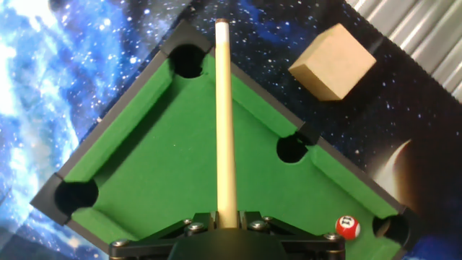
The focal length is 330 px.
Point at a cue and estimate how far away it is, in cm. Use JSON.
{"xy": [227, 201], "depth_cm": 16.8}
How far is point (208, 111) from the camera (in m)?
0.346
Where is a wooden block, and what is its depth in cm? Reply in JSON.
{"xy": [334, 62], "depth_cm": 35.5}
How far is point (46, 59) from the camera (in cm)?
37.2
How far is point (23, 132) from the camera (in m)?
0.373
